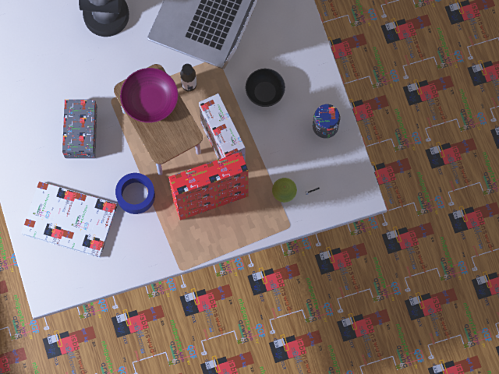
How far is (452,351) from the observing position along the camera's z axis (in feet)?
16.683

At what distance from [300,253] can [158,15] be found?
113.6 cm

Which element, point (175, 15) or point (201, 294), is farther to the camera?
point (201, 294)

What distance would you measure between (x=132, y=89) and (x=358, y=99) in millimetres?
1340

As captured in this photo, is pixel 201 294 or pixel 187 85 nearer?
pixel 187 85

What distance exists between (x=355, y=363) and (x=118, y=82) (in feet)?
4.712

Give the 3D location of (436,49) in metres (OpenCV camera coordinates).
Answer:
(0.659, -0.485, 5.359)

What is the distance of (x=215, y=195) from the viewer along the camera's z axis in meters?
4.142

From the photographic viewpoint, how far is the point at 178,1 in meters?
4.425

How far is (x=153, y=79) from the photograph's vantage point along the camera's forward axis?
4178 millimetres

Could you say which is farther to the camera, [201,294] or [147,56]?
[201,294]

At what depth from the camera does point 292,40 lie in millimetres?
4408

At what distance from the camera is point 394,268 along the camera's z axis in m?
5.157

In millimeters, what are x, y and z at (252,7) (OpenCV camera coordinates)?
(8, -496, 4192)

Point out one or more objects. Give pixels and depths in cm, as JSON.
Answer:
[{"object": "bowl", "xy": [149, 95], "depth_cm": 417.4}, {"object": "bottle", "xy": [188, 78], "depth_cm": 426.3}]

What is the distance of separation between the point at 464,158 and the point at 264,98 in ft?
3.771

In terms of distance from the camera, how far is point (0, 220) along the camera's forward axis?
17.062ft

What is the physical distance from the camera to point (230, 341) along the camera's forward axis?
509.3cm
